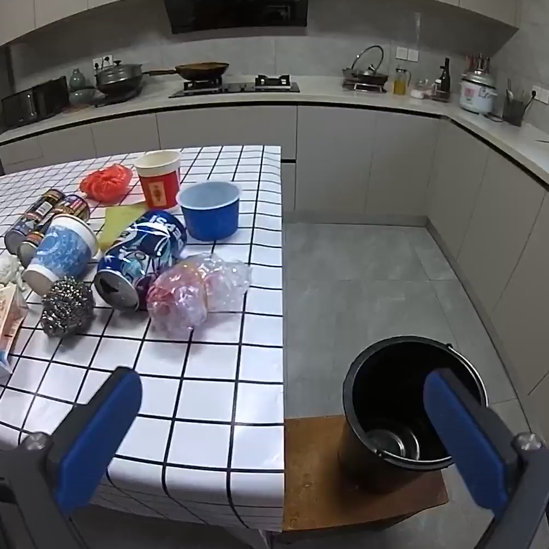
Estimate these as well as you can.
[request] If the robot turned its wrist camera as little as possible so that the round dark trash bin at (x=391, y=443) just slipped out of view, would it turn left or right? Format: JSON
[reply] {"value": "left"}
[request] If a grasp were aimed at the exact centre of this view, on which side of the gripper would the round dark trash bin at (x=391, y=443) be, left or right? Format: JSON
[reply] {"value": "right"}
